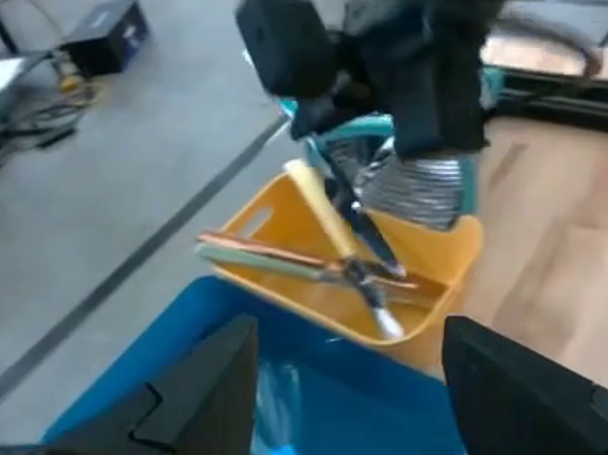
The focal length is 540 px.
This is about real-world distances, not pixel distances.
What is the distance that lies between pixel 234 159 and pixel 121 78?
1.204 m

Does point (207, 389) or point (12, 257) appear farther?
point (12, 257)

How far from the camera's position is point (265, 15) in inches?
10.95

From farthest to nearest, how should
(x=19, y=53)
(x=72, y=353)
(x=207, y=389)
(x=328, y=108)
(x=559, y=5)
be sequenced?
(x=19, y=53) > (x=559, y=5) > (x=72, y=353) > (x=328, y=108) > (x=207, y=389)

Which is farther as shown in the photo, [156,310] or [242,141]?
[242,141]

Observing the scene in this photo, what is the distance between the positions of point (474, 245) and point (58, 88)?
125.10 inches

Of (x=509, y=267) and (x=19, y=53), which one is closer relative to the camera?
(x=509, y=267)

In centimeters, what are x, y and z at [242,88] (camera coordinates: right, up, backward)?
(-30.7, 69.5, -271.0)

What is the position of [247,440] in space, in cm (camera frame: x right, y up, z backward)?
(-1.0, -3.8, -9.4)

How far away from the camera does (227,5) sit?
353.2cm

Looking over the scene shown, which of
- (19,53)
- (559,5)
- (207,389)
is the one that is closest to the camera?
(207,389)

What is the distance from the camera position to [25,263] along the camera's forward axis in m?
2.067

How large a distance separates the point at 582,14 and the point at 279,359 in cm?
273.7

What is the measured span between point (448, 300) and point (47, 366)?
5.343 feet

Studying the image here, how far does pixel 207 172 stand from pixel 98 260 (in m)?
0.571

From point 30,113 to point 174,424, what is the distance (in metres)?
3.278

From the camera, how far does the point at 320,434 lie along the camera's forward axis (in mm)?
401

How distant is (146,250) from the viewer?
1.990m

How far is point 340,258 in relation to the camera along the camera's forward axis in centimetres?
47.4

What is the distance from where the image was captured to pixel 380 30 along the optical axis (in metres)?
0.305

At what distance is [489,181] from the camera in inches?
22.33

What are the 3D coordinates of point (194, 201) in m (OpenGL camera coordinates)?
(-0.434, 0.104, -2.138)

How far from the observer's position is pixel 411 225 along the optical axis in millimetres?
472
